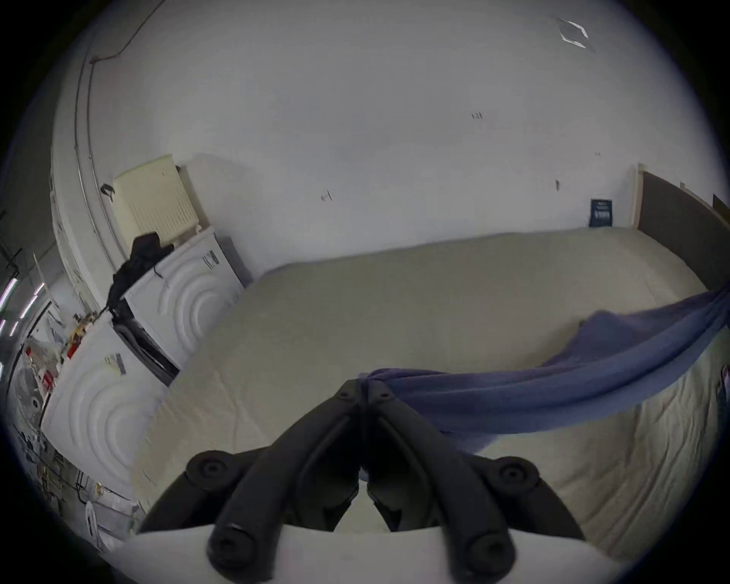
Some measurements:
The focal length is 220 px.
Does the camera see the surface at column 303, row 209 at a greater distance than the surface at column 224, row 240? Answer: no
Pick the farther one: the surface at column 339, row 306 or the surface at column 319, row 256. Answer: the surface at column 319, row 256
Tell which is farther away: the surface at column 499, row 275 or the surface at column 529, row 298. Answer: the surface at column 499, row 275
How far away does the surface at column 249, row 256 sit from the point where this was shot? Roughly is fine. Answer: 107 centimeters
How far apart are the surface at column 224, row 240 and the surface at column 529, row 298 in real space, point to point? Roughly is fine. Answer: 137 centimeters
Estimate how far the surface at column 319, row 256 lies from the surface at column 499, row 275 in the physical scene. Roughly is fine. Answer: 76 centimeters
